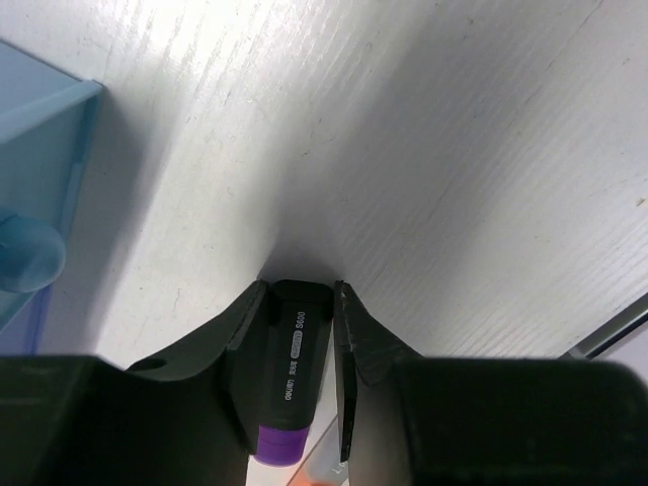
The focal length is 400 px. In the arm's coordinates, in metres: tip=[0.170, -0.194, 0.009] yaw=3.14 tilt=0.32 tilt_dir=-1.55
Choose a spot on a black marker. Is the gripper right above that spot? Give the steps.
Black marker: pixel (300, 304)
Spot straight below the gripper: (302, 291)
Gap right in the picture ~ 0.000 m
Gap up in the picture ~ 0.004 m
Picture right, in the arm's axes = (cos(yaw), sin(yaw)) = (cos(3.14), sin(3.14)) = (-1.000, 0.002)
Picture up, in the arm's axes = (-sin(yaw), cos(yaw)) = (-0.002, -1.000)
Move = gap right * picture right + gap up * picture up = 0.000 * (-1.000, 0.002) + 0.004 * (-0.002, -1.000) = (0.000, -0.004) m
New position = tip + move = (0.170, -0.194) + (0.000, -0.004) = (0.170, -0.198) m
Distance to move = sqrt(0.000**2 + (-0.004)**2) = 0.004 m
Lined up (within 0.02 m)? 0.004 < 0.02, so yes
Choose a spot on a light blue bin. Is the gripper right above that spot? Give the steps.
Light blue bin: pixel (48, 106)
Spot straight below the gripper: (302, 291)
Gap right in the picture ~ -0.055 m
Gap up in the picture ~ 0.073 m
Picture right, in the arm's axes = (cos(yaw), sin(yaw)) = (cos(3.14), sin(3.14)) = (-1.000, 0.002)
Picture up, in the arm's axes = (-sin(yaw), cos(yaw)) = (-0.002, -1.000)
Move = gap right * picture right + gap up * picture up = -0.055 * (-1.000, 0.002) + 0.073 * (-0.002, -1.000) = (0.055, -0.073) m
New position = tip + move = (0.170, -0.194) + (0.055, -0.073) = (0.225, -0.267) m
Distance to move = sqrt(0.055**2 + (-0.073)**2) = 0.091 m
Lined up (within 0.02 m)? 0.091 >= 0.02, so no
